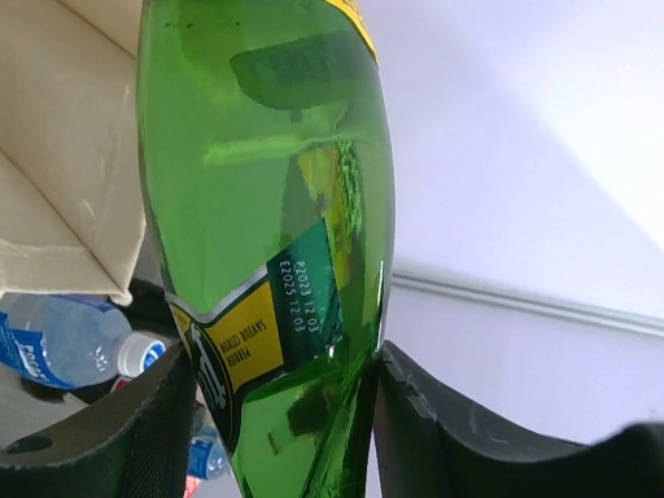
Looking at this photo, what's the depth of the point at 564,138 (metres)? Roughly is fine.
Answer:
approximately 0.67 metres
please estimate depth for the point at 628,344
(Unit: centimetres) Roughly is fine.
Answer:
approximately 100 centimetres
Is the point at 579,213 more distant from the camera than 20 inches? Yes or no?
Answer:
yes
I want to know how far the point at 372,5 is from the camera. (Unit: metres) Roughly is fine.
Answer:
approximately 0.58 metres
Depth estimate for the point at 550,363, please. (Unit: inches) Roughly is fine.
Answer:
approximately 40 inches
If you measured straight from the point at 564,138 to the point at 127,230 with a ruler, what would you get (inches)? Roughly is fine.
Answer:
approximately 24 inches
